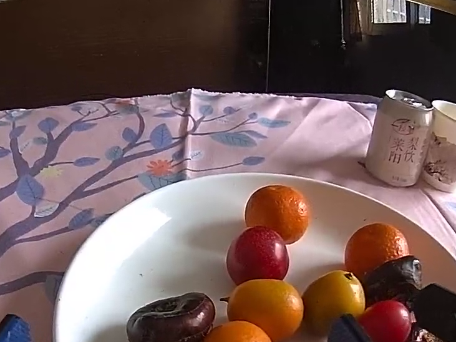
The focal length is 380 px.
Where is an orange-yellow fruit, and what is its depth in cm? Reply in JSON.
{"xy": [278, 208], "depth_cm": 24.9}
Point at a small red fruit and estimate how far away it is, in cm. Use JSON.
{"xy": [257, 256], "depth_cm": 21.8}
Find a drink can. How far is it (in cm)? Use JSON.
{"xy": [403, 123], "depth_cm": 32.0}
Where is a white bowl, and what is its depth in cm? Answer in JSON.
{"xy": [168, 241], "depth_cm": 26.3}
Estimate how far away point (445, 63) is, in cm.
103.0
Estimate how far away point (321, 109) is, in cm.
50.6
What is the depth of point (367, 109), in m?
0.524
